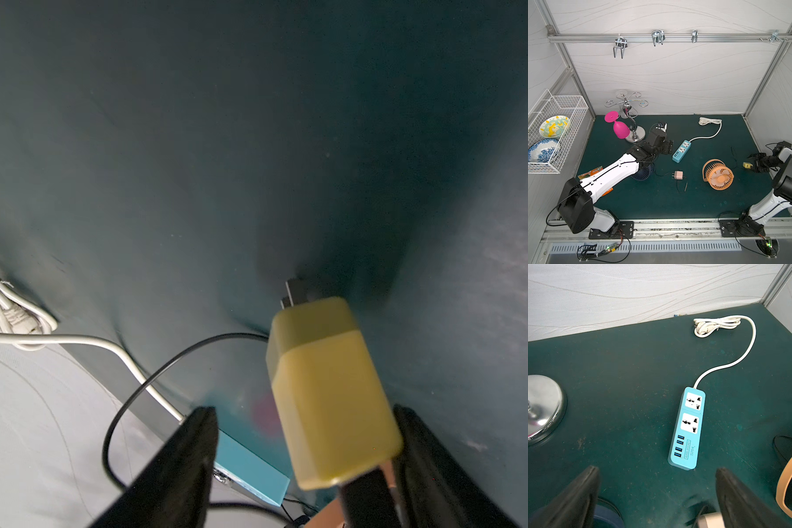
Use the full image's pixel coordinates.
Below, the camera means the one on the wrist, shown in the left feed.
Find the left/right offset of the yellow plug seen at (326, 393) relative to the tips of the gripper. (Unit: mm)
9 mm to the right
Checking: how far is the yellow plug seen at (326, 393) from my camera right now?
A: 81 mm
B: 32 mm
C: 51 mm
A
